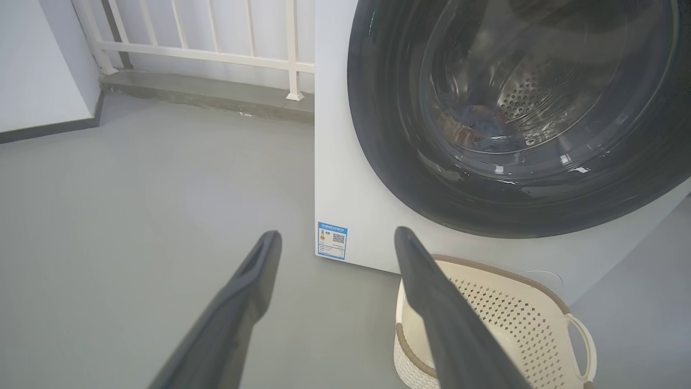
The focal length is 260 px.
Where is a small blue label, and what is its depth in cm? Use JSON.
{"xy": [332, 240], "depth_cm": 60.5}
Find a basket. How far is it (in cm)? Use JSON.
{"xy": [502, 324], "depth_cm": 55.3}
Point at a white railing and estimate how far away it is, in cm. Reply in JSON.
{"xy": [204, 55], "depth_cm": 123.2}
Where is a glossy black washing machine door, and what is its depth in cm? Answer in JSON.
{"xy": [388, 134], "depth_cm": 39.6}
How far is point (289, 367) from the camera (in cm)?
47.5
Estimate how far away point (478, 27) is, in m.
0.323
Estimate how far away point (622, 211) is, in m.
0.370
